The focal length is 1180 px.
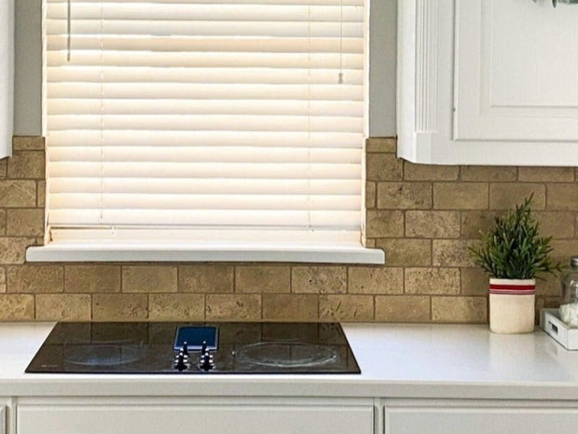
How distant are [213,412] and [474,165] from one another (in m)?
0.95

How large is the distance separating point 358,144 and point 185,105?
0.47m

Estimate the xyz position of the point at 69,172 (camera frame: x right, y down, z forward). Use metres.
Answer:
(-0.58, -0.12, 3.11)

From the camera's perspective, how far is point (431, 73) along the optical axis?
2.77 meters

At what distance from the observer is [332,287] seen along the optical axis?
10.3 ft

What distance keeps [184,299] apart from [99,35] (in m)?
0.73

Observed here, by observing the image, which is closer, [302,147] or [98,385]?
[98,385]

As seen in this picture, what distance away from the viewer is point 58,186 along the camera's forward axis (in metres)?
3.11

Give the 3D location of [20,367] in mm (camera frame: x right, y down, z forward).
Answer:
(-587, 328, 2583)

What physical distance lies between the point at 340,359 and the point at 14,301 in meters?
0.92

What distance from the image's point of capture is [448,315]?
10.3ft

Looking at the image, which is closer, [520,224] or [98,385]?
[98,385]

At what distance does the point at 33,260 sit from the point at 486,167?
1207mm

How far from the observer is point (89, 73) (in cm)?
308

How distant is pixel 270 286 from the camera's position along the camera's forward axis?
10.2 ft

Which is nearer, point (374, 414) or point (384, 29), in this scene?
point (374, 414)

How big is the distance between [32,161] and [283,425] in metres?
1.03

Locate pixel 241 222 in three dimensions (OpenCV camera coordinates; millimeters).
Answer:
(-125, 14, 3140)

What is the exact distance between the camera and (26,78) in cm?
304

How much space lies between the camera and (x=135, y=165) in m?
3.12

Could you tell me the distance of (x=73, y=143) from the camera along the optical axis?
3.10 meters
